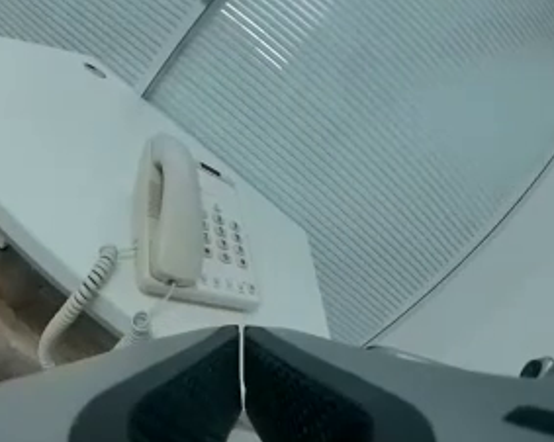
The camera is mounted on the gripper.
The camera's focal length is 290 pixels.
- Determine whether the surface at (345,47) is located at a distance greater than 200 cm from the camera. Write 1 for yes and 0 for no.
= 0
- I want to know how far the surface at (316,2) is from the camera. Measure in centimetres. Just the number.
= 65
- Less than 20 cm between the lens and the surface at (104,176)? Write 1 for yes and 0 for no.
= 0
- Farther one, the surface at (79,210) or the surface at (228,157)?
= surface at (228,157)
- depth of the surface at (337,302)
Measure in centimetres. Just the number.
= 96
